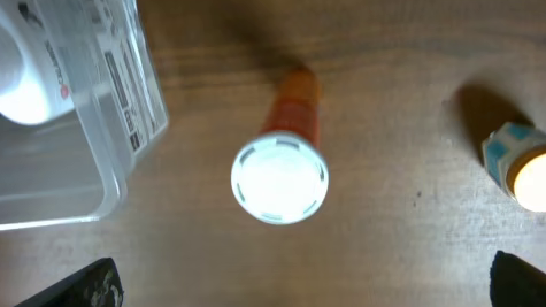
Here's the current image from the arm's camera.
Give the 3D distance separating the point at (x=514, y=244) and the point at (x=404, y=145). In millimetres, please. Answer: 123 mm
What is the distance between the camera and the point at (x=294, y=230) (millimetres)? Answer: 302 mm.
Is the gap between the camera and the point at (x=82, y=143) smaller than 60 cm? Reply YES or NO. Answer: YES
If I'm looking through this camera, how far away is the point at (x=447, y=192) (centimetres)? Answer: It's about 27.3 cm away.
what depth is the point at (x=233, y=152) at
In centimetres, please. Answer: I'd say 28.2 cm.
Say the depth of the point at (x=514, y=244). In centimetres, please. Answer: The depth is 28.2 cm.
